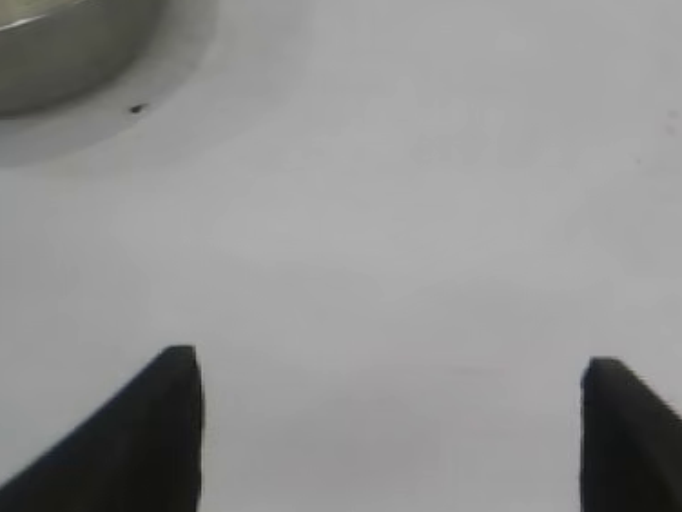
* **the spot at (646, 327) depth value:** 0.354 metres
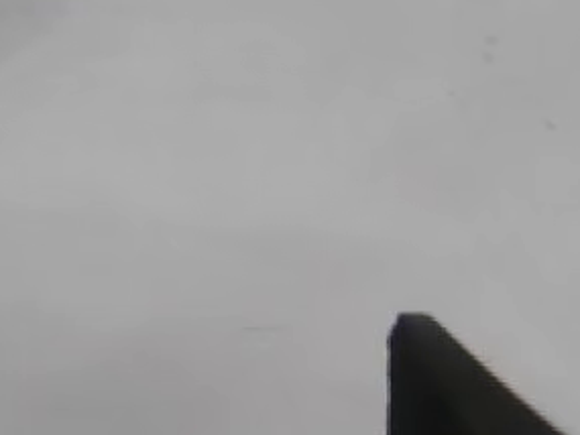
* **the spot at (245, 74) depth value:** 0.411 metres
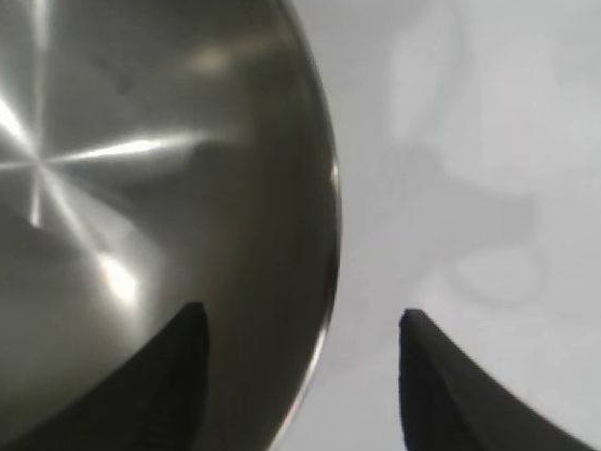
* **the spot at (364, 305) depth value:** 0.231 metres
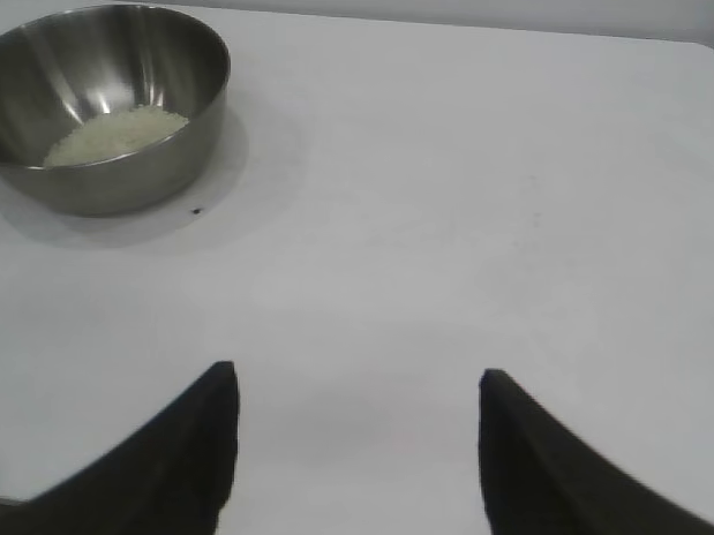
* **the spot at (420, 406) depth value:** 0.338 metres
